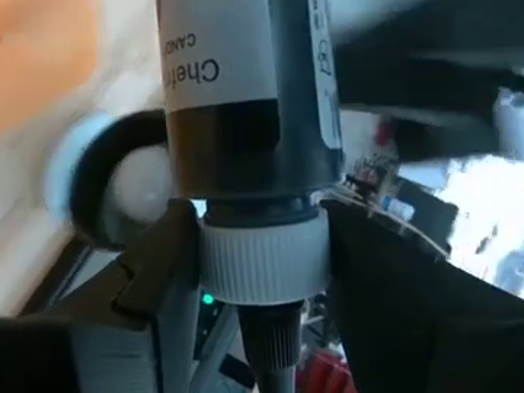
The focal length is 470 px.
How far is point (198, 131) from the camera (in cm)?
9.0
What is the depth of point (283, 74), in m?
0.086
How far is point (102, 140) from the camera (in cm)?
36.2
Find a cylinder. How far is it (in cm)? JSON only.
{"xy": [243, 22], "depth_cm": 8.5}
